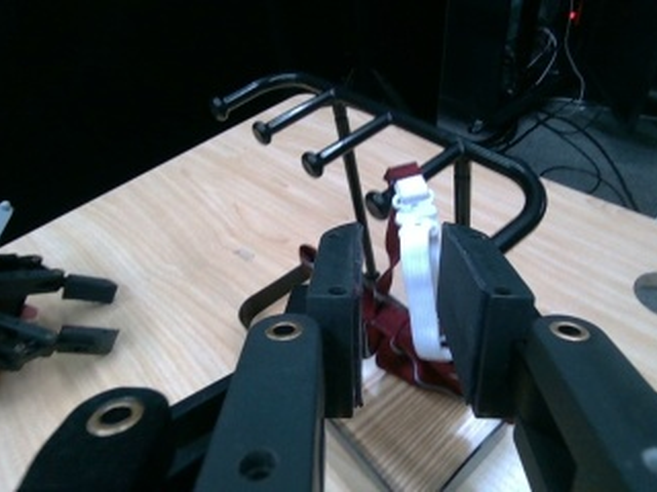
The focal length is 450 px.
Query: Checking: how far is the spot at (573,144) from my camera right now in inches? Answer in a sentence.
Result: Measured from the camera, the spot at (573,144) is 61.0in away.
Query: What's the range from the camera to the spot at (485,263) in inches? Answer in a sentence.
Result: The spot at (485,263) appears at a camera distance of 3.3in.
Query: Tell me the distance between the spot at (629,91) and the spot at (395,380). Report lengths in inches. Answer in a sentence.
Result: The actual distance between the spot at (629,91) and the spot at (395,380) is close to 58.2in.
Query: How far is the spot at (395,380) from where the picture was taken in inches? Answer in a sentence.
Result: Seen from the camera, the spot at (395,380) lies at a depth of 12.2in.
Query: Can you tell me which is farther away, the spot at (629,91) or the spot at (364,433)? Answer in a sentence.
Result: Ranking the spot at (629,91) and the spot at (364,433) by depth, the farther comes out as the spot at (629,91).
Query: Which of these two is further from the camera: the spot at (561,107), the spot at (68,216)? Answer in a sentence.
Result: Measured from the camera, the farther of the spot at (561,107) and the spot at (68,216) is the spot at (561,107).
